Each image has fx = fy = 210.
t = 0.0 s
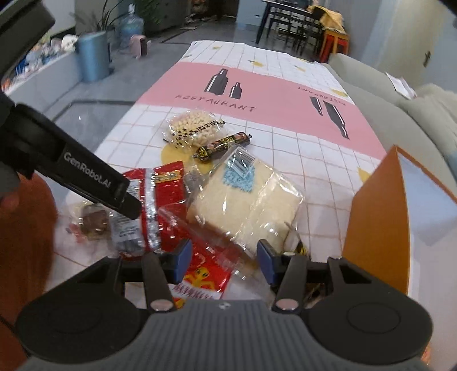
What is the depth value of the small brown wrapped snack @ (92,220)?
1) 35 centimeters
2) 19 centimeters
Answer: 2)
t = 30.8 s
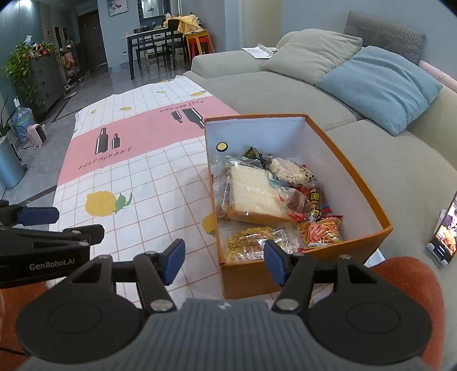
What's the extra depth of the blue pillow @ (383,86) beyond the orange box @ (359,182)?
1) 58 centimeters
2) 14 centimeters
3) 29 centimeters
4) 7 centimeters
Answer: 3)
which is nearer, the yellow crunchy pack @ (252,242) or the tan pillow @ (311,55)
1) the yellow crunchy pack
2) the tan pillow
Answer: 1)
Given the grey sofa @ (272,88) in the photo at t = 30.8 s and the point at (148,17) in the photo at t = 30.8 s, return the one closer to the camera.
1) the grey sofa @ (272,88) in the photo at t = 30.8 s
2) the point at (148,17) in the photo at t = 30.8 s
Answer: 1)
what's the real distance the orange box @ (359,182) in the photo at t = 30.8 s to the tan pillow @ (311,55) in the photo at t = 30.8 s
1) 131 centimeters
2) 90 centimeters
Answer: 2)
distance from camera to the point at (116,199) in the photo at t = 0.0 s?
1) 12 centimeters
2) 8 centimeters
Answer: 1)
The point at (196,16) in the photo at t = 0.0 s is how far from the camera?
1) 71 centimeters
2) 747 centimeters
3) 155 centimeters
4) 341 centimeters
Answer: 4)
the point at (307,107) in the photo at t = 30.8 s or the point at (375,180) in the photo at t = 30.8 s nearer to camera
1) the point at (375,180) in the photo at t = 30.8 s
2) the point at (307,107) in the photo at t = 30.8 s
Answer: 1)
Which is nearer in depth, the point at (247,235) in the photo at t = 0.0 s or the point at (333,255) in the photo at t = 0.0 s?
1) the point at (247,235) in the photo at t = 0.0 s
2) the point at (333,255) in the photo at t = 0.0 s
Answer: 1)
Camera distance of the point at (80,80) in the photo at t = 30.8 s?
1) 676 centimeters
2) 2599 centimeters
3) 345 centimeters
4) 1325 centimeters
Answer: 3)
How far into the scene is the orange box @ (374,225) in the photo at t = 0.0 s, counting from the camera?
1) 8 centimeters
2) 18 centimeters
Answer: 2)
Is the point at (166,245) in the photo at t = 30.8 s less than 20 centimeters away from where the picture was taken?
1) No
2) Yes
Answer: 1)
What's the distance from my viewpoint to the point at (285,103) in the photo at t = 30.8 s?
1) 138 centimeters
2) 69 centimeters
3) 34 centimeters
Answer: 2)
